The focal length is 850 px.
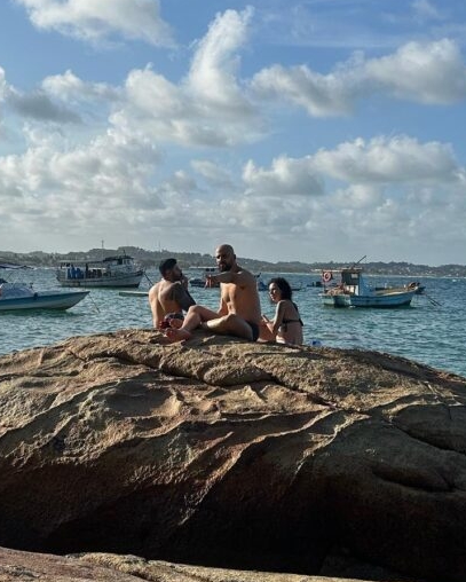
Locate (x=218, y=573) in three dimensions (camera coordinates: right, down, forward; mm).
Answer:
(-115, 2192, 6461)

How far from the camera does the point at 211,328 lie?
390 inches

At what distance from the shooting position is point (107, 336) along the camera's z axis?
9.99m

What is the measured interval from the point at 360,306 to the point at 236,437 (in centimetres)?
5206

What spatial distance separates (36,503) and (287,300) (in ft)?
16.2

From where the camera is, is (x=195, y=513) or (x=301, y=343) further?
(x=301, y=343)

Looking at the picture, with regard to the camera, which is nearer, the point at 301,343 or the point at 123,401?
the point at 123,401

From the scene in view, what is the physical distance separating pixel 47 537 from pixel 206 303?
204ft

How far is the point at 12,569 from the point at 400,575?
3694 mm

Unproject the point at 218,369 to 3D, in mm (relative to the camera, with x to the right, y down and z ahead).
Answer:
(-160, 828, 8844)

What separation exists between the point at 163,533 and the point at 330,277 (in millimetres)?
56799

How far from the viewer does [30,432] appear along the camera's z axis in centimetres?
805

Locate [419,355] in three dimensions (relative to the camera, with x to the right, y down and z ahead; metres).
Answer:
(6.17, 2.19, 28.67)

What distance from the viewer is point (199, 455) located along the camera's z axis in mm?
7637

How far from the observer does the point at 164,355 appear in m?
9.27

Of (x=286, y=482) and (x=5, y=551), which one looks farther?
(x=286, y=482)

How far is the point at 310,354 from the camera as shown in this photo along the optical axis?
30.0 feet

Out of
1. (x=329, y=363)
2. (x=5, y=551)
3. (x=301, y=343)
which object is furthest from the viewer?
(x=301, y=343)

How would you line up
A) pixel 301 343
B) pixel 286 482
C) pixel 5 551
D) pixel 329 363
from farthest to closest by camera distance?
pixel 301 343 → pixel 329 363 → pixel 286 482 → pixel 5 551

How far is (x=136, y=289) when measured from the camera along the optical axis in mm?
70870

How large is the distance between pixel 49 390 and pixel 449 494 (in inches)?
158

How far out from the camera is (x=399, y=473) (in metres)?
7.53

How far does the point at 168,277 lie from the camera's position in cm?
1113
